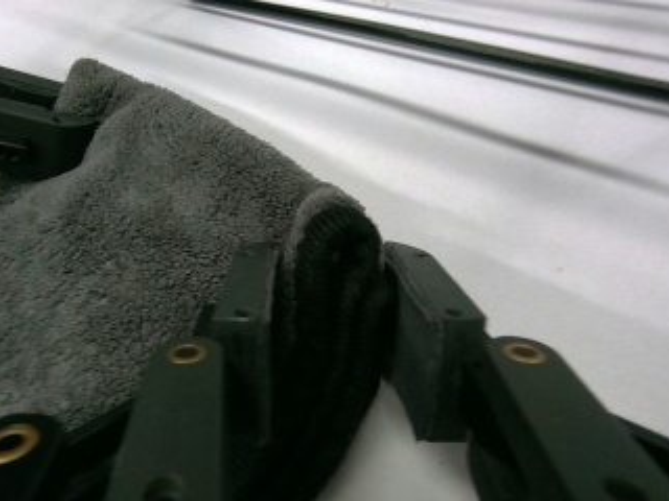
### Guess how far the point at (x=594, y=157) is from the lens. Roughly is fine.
12 cm.

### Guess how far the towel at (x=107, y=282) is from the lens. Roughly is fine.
10 cm.

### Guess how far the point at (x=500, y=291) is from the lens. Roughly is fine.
11 cm.

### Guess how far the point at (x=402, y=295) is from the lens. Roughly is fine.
9 cm.

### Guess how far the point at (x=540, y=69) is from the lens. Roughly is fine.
14 cm.

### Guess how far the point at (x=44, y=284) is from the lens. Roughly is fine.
11 cm.

